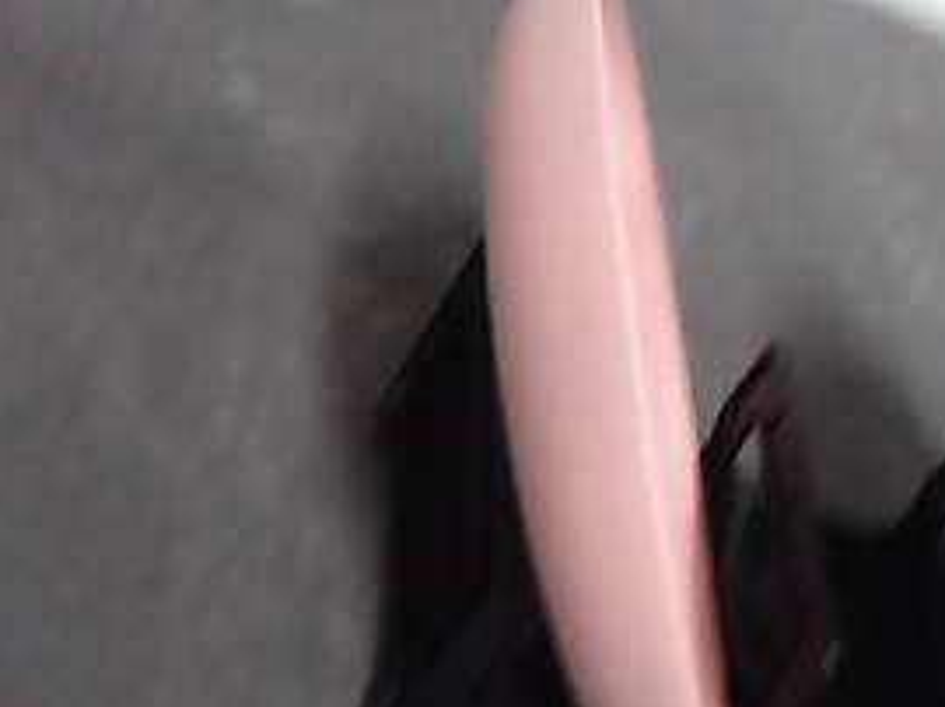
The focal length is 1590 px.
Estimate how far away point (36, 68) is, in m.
0.462
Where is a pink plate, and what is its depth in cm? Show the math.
Position in the image: (589, 351)
Edge pixels: (506, 400), (686, 374)
Apparent span = sqrt((686 - 506)^2 + (400 - 374)^2) = 182 px
Physical span: about 3.2 cm
Distance from the camera = focal length * physical span / apparent span = 1590 * 3.2 / 182 = 28.0 cm
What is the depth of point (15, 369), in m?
0.392
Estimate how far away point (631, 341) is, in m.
0.273
